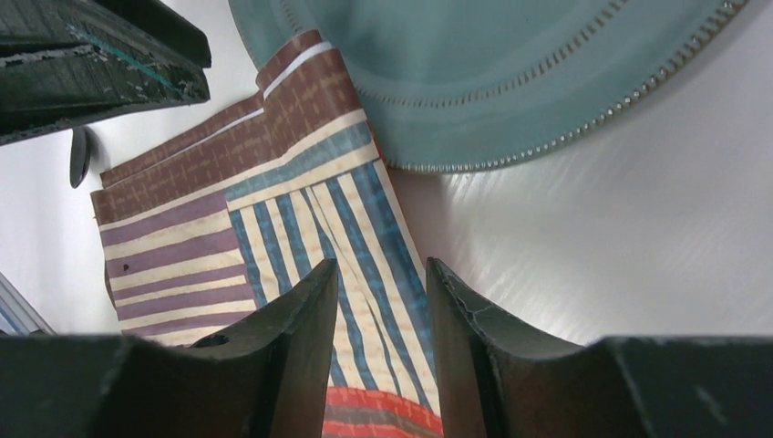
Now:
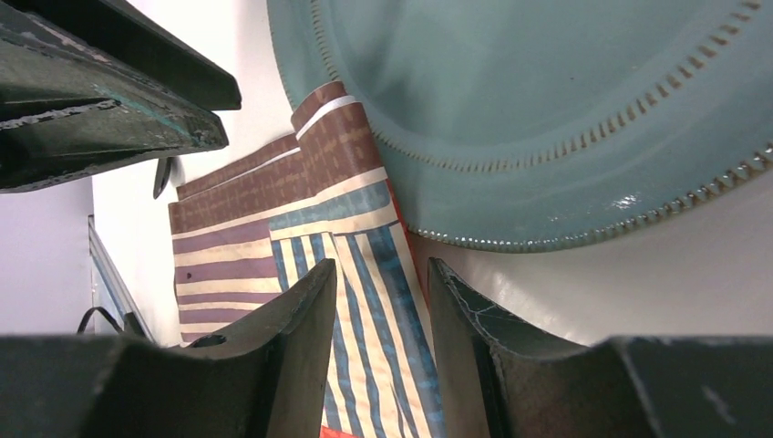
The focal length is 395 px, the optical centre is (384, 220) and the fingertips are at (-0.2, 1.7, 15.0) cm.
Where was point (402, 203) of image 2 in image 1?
[381, 142]
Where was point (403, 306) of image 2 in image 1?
[390, 235]
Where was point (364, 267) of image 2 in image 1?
[347, 208]
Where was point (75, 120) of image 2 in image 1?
[42, 68]
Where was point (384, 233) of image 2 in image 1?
[368, 169]
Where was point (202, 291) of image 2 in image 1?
[144, 281]
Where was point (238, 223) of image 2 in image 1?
[186, 200]
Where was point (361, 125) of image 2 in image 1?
[340, 69]
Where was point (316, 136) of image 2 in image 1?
[292, 86]
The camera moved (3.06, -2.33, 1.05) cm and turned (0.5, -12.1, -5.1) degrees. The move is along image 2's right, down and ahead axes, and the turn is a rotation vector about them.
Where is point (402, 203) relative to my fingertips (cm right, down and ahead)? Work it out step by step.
Match in image 1: (381, 142)
Lens distortion: small
Corrected for the turn = (381, 142) rotated by (-0.5, 12.1, 5.1) degrees = (472, 148)
Parallax in x = 472 − 402 = 70 px
Pixels from centre = 472 − 384 = 88 px
Depth = (focal length × move right − pixels from centre × move ahead) ÷ parallax = (395 × 3.06 − 88 × 1.05) ÷ 70 = (1208.7 − 92.4) ÷ 70 = 1116.3 ÷ 70 = 15.9 cm
Right of the camera = (x − centre x) × depth ÷ focal length = (402 − 384) × 15.9 ÷ 395 = 0.7 cm
Down from the camera = (y − centre y) × depth ÷ focal length = (203 − 220) × 15.9 ÷ 395 = -0.7 cm
From the fingertips = (right, down, depth) − fingertips = (0.7, -0.7, 15.9) − (-0.2, 1.7, 15.0) = (0.9, -2.4, 0.9) cm
Would closing now pinch that exact spot? no
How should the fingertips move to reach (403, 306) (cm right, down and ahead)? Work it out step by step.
Match in image 1: (390, 235)
Lens distortion: small
Corrected for the turn = (390, 235) rotated by (-0.5, 12.1, 5.1) degrees = (473, 243)
Parallax in x = 473 − 403 = 70 px
Pixels from centre = 473 − 384 = 89 px
Depth = (focal length × move right − pixels from centre × move ahead) ÷ parallax = (395 × 3.06 − 89 × 1.05) ÷ 70 = (1208.7 − 93.45) ÷ 70 = 1115.25 ÷ 70 = 15.9 cm
Right of the camera = (x − centre x) × depth ÷ focal length = (403 − 384) × 15.9 ÷ 395 = 0.8 cm
Down from the camera = (y − centre y) × depth ÷ focal length = (306 − 220) × 15.9 ÷ 395 = 3.5 cm
From the fingertips = (right, down, depth) − fingertips = (0.8, 3.5, 15.9) − (-0.2, 1.7, 15.0) = (1.0, 1.8, 0.9) cm
Would closing now pinch that exact spot? no
